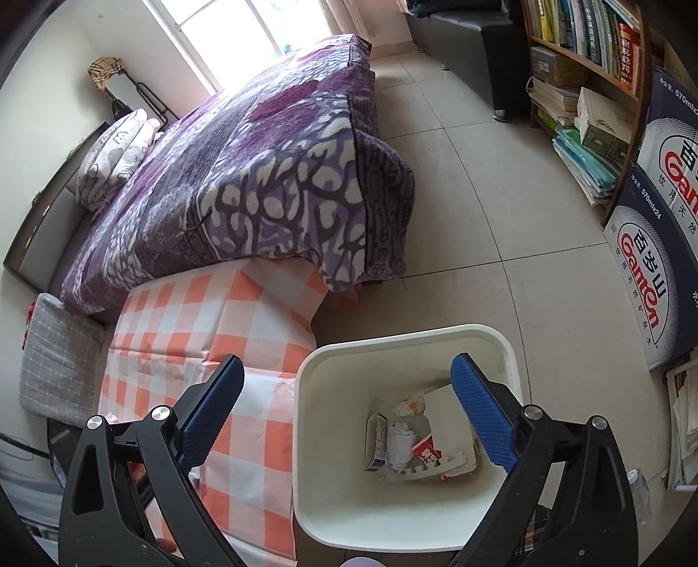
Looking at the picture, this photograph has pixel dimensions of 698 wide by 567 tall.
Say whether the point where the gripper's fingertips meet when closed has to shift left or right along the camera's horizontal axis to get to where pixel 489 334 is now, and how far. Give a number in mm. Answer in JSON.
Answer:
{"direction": "right", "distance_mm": 133}

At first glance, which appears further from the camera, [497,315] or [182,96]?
[182,96]

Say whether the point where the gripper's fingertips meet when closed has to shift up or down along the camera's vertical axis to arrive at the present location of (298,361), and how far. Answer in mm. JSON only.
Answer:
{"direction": "down", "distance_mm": 60}

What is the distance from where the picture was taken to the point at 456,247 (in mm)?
591

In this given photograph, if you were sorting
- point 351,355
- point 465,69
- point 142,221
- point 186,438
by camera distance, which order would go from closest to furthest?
point 186,438 < point 351,355 < point 142,221 < point 465,69

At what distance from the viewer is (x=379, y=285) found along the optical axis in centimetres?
61.5

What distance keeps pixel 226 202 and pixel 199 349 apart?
23.4 centimetres

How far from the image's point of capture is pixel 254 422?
0.270m

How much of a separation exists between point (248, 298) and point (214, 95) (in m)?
1.709

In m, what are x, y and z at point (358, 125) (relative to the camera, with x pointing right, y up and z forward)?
(0.015, 0.259, 0.384)

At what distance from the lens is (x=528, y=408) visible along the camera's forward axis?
2.59 inches

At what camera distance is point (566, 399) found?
350mm

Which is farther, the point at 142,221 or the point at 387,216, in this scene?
the point at 142,221

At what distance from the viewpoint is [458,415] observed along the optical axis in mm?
373

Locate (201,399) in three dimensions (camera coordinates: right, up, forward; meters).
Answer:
(-0.052, -0.040, 0.078)

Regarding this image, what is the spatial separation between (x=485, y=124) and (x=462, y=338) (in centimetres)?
91.8

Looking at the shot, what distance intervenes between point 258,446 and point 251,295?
21.7 cm

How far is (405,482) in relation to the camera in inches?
14.94

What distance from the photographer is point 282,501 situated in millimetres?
211

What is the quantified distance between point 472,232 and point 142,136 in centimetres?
207.2

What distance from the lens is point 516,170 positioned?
631mm

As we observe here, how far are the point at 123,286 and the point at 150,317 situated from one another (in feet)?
1.047

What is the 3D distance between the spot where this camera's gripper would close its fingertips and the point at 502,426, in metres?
0.079

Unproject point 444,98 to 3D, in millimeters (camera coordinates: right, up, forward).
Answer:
(429, 841, 946)

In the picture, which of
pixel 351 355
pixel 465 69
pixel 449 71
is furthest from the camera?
pixel 449 71

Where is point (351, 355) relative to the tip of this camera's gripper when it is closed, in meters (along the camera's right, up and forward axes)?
(0.001, -0.039, 0.155)

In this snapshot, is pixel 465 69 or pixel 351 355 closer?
pixel 351 355
